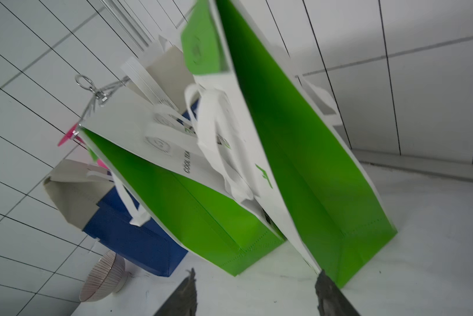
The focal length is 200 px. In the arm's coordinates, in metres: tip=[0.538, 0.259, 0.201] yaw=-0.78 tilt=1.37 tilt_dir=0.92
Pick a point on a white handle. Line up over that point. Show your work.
White handle: at (211, 112)
Going straight down, the gripper lands: below the image
Offset right in the image ≈ -0.001 m
Offset up in the image ≈ 0.078 m
Image right, in the arm's axes = (cos(yaw), sin(yaw)) = (cos(-0.78), sin(-0.78)) = (0.711, -0.703)
Image up, in the arm's axes = (-sin(yaw), cos(yaw)) = (0.703, 0.711)
Move = offset right * image right + offset up * image up = -0.001 * (0.711, -0.703) + 0.078 * (0.703, 0.711) = (0.054, 0.056) m
Target = tip + move = (0.538, 0.259) + (0.054, 0.056) = (0.592, 0.315) m
Length of the move = sqrt(0.054^2 + 0.056^2) = 0.078 m
Already lined up (within 0.02 m)? 0.078 >= 0.02, so no
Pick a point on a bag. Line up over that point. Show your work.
Bag: at (80, 189)
Going straight down, the gripper lands: below the image
Offset right in the image ≈ -0.294 m
Offset up in the image ≈ 0.176 m
Image right, in the arm's axes = (cos(yaw), sin(yaw)) = (cos(-0.78), sin(-0.78)) = (0.711, -0.703)
Image up, in the arm's axes = (-sin(yaw), cos(yaw)) = (0.703, 0.711)
Move = offset right * image right + offset up * image up = -0.294 * (0.711, -0.703) + 0.176 * (0.703, 0.711) = (-0.085, 0.332) m
Target = tip + move = (0.538, 0.259) + (-0.085, 0.332) = (0.453, 0.591) m
Length of the move = sqrt((-0.085)^2 + 0.332^2) = 0.343 m
Already lined up (within 0.02 m)? 0.343 >= 0.02, so no
